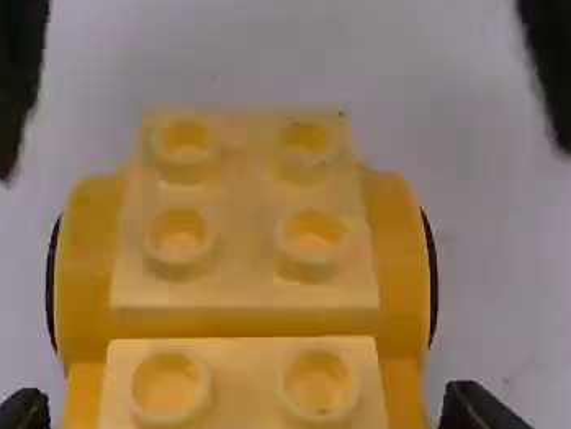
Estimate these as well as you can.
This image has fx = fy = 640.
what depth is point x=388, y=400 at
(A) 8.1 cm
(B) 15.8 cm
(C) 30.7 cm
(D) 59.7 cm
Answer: A
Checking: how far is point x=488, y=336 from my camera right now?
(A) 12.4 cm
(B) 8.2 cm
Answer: A
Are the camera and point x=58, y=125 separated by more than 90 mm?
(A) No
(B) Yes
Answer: B
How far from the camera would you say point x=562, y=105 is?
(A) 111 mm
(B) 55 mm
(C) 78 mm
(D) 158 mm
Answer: C
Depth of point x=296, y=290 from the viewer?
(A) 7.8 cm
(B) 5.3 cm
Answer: A
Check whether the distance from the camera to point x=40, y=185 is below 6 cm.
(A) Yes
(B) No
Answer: B
